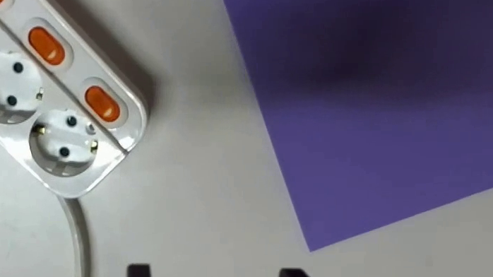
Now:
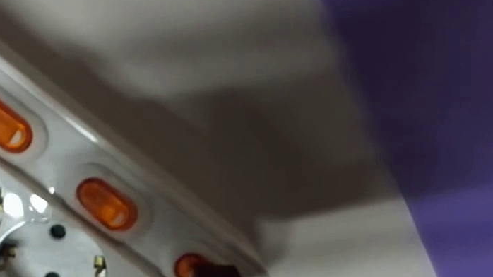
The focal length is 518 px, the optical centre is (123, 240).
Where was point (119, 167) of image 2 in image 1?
[55, 22]
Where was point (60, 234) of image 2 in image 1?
[19, 69]
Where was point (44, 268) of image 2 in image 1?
[7, 92]
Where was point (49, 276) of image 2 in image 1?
[9, 98]
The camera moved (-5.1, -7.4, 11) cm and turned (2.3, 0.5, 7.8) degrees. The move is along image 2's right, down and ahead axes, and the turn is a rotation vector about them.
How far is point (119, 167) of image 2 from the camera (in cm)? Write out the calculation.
Match in image 1: (55, 22)
Lens distortion: small
Without the rotation = (55, 22) rotated by (-2.3, -0.5, -7.8) degrees = (24, 57)
Disparity in y = 57 − 167 = -110 px
Pixels from centre = 57 − 240 = -183 px
Depth = (focal length × move down − pixels from centre × move ahead) / disparity = (518 × (-7.4) − (-183) × 11) / (-110) = (-3833.2 − (-2013)) / (-110) = -1820.2 / (-110) = 16.5 cm
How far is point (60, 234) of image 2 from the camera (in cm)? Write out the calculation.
Match in image 1: (19, 69)
Lens distortion: small
Without the rotation = (19, 69) rotated by (-2.3, -0.5, -7.8) degrees = (-5, 107)
Disparity in y = 107 − 234 = -127 px
Pixels from centre = 107 − 240 = -133 px
Depth = (focal length × move down − pixels from centre × move ahead) / disparity = (518 × (-7.4) − (-133) × 11) / (-127) = (-3833.2 − (-1463)) / (-127) = -2370.2 / (-127) = 18.7 cm
